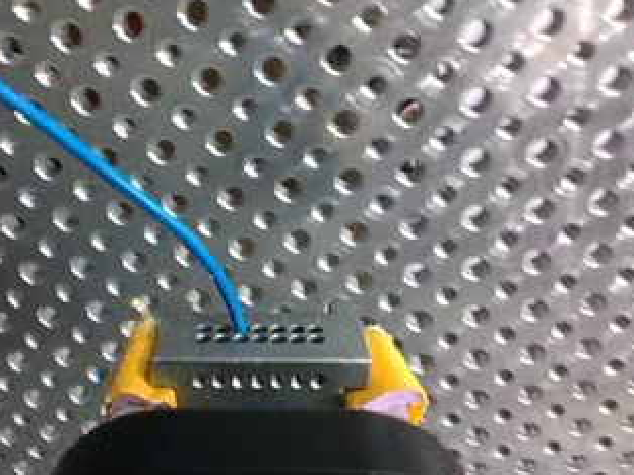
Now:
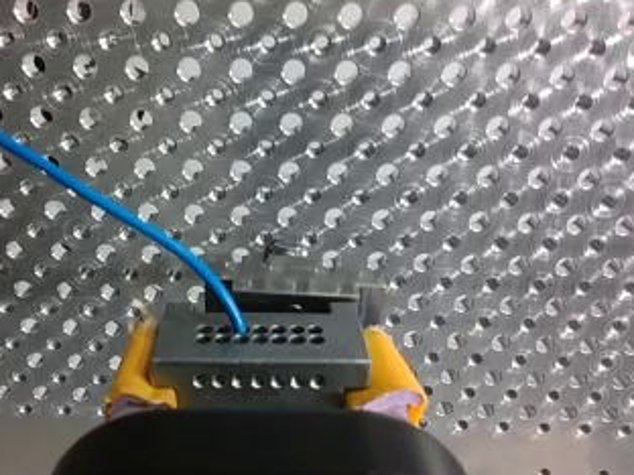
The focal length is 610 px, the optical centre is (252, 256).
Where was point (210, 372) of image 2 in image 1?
moved
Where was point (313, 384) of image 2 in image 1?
moved
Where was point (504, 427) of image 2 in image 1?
out of view
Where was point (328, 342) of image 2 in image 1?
moved
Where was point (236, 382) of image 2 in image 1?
moved
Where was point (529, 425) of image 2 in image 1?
out of view
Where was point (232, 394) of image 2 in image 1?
moved
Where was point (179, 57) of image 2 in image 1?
out of view
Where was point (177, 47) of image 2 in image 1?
out of view
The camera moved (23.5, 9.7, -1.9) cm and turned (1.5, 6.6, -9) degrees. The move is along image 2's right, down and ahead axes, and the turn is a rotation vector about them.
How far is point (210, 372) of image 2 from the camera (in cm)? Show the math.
Match in image 1: it moved, so can't triangulate
Depth: about 12.6 cm
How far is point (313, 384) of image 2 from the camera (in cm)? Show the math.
Match in image 1: it moved, so can't triangulate
Depth: about 12.8 cm
